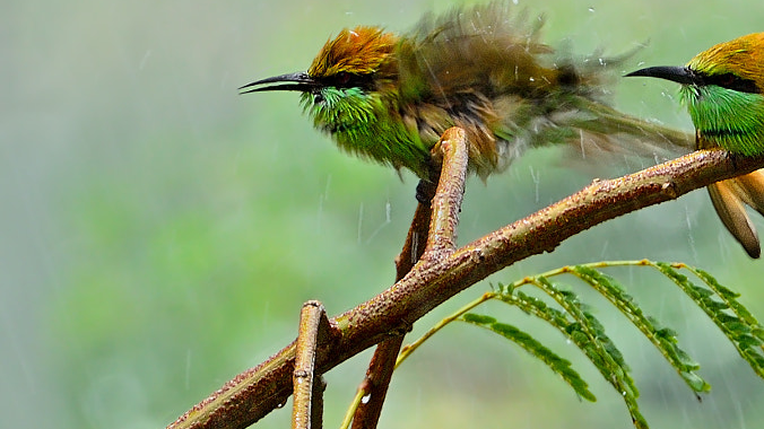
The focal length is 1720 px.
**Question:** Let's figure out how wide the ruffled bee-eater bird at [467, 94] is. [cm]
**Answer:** 6.7 cm

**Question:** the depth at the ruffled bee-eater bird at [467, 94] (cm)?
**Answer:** 59.5 cm

